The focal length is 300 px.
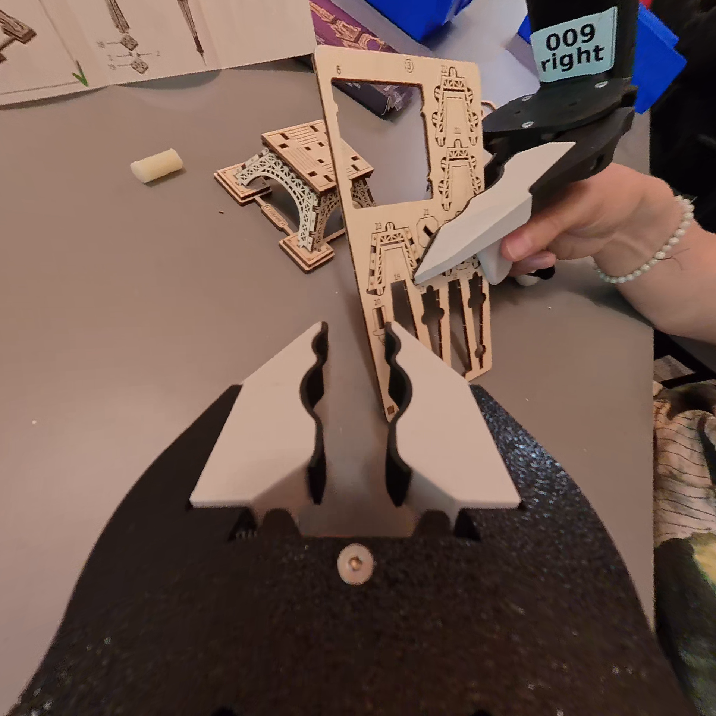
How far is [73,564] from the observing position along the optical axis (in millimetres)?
103

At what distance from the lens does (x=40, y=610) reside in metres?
0.097

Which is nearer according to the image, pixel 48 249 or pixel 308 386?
pixel 308 386

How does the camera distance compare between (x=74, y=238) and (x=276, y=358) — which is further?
(x=74, y=238)

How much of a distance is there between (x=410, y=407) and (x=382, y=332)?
71 mm

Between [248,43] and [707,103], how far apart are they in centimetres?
115.9

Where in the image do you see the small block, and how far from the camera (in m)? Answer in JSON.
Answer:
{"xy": [157, 166], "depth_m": 0.166}

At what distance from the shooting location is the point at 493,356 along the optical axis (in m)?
0.215

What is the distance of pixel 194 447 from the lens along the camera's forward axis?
0.246 ft

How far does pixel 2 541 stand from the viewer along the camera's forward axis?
0.100 metres

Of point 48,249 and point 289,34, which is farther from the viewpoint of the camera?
point 289,34

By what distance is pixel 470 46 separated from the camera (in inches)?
17.22

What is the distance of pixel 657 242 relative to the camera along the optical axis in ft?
0.774

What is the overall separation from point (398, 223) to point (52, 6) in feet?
0.696

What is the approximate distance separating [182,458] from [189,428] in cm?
1.1

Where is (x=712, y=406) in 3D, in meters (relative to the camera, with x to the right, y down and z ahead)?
(0.343, 0.047, 0.291)

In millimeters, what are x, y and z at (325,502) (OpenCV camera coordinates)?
(-15, 67, 139)

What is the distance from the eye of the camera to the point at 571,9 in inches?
6.05
